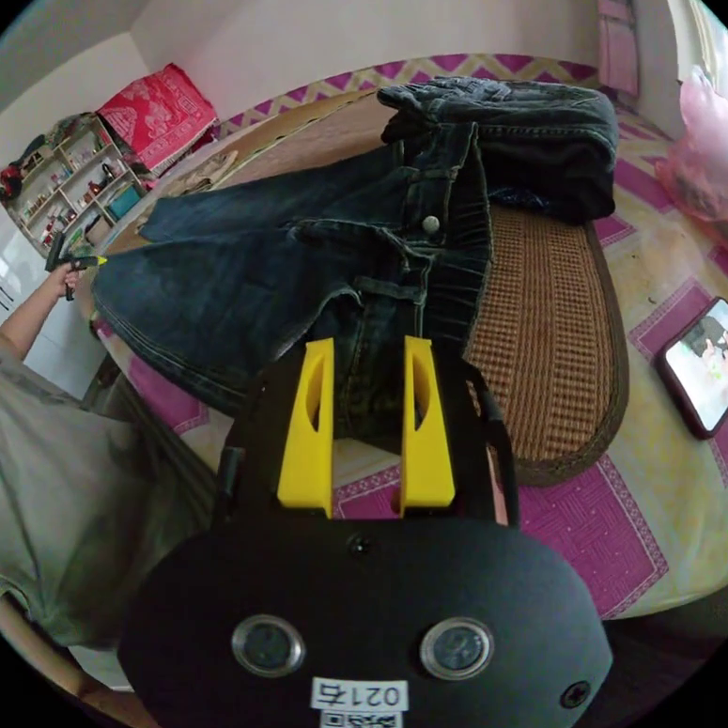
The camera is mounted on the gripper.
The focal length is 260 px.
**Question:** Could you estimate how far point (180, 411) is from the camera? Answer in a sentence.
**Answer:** I'd say 28.7 cm.

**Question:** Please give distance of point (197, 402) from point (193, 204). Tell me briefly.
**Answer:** Roughly 73.2 cm.

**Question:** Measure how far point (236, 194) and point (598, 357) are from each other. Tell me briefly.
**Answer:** Close to 80.0 cm.

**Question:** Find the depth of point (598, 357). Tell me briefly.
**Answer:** 17.3 cm, roughly.

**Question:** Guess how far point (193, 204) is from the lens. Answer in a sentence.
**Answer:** That's 64.4 cm.

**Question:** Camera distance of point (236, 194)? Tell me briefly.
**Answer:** 56.9 cm from the camera.

